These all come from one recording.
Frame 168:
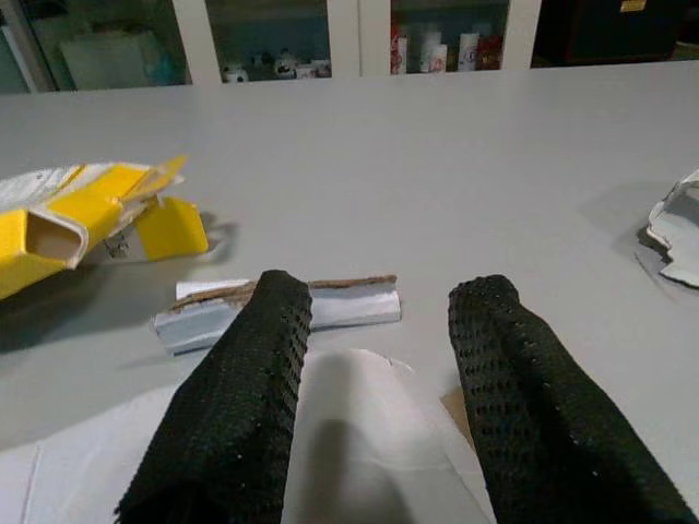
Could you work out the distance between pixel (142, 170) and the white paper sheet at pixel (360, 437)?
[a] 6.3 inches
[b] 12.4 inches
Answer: a
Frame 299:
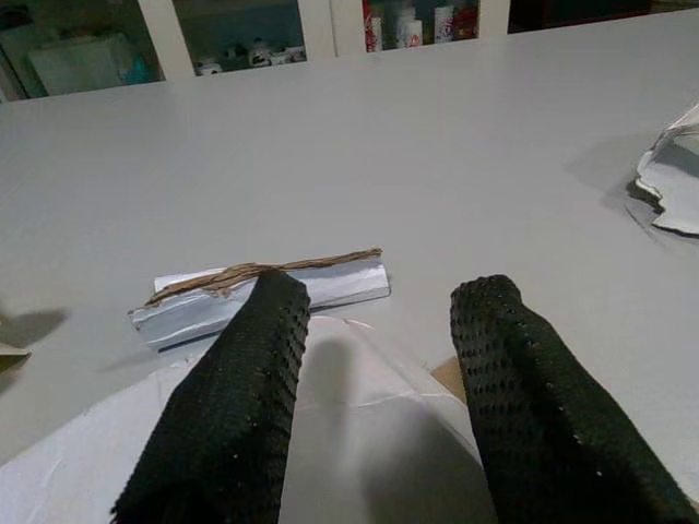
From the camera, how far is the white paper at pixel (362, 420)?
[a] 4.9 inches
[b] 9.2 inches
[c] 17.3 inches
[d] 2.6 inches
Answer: a
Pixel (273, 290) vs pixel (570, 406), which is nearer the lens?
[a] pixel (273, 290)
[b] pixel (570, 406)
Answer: b
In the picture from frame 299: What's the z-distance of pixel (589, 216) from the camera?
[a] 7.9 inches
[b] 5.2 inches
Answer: a
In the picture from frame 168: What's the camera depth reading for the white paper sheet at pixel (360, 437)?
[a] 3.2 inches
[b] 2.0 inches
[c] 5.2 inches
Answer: c
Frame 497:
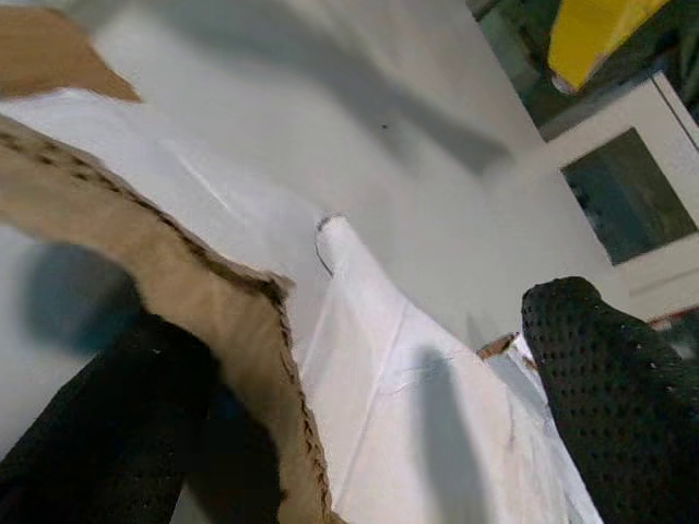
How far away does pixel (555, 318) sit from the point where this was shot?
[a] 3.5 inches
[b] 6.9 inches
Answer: a
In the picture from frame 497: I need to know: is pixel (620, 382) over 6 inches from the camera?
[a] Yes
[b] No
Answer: b
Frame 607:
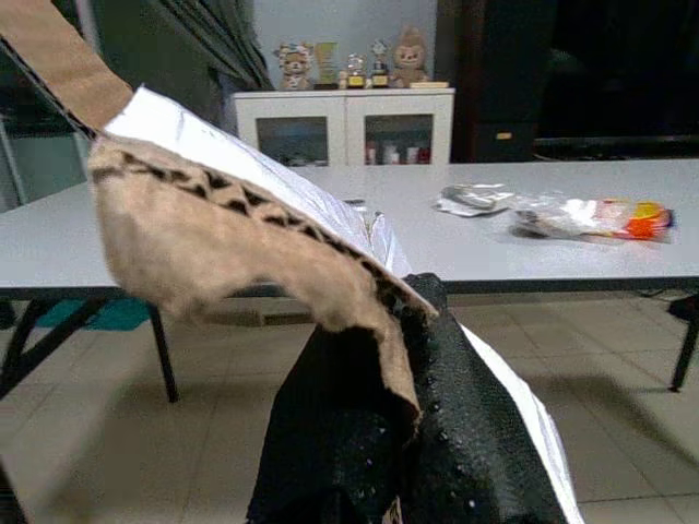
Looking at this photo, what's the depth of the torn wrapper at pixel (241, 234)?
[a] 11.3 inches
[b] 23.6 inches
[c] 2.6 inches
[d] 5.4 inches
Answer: c
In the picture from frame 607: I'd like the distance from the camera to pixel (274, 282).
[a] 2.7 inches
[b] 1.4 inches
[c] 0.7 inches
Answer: a
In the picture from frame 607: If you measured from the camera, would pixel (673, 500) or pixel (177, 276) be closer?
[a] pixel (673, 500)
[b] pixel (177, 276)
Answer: b
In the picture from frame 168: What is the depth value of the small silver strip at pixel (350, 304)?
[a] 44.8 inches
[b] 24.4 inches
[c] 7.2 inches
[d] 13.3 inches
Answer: c
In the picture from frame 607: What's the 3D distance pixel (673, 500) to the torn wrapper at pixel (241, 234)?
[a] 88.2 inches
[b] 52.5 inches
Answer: b
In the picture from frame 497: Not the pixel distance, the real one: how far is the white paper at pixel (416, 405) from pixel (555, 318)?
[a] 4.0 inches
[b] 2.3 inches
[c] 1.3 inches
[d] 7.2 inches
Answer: b
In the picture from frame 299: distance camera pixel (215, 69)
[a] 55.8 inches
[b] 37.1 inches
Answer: b
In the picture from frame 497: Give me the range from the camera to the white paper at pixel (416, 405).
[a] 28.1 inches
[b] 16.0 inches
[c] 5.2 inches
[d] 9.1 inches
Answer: c
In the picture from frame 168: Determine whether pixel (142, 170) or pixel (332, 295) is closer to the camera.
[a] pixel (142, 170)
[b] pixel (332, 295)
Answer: b
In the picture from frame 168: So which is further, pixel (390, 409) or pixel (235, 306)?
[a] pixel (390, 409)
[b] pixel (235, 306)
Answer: b
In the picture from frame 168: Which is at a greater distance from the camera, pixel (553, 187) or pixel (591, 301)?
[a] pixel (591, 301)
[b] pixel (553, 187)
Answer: b
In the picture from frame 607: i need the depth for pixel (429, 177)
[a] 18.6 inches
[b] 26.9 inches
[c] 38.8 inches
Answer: c
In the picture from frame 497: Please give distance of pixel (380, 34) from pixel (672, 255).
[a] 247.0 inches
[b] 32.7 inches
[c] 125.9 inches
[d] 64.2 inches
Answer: b
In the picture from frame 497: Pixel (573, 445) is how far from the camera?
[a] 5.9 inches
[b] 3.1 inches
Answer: b
